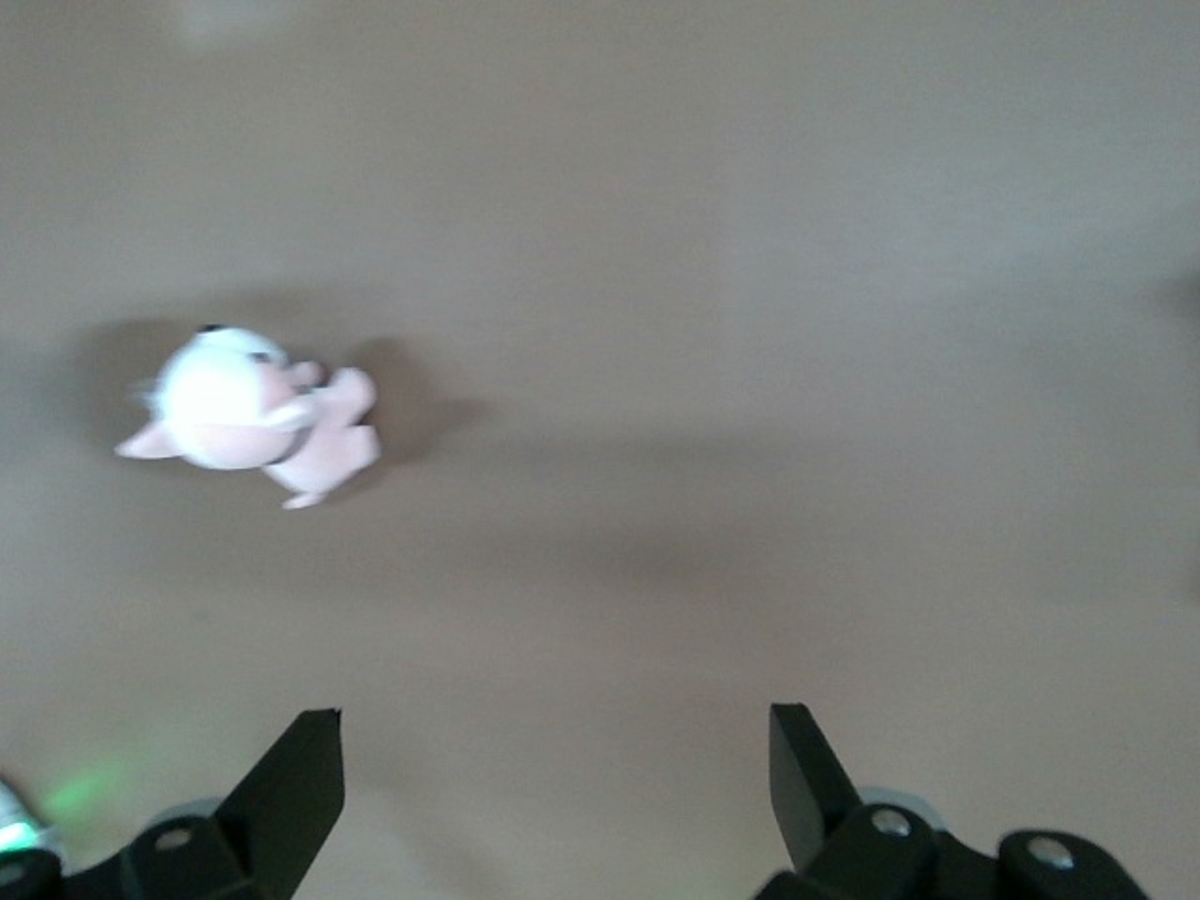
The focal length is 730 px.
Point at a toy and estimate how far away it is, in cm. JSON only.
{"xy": [231, 404], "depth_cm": 54.5}
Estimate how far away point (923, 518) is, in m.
0.562
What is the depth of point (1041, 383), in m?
0.522
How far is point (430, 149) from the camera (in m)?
0.629
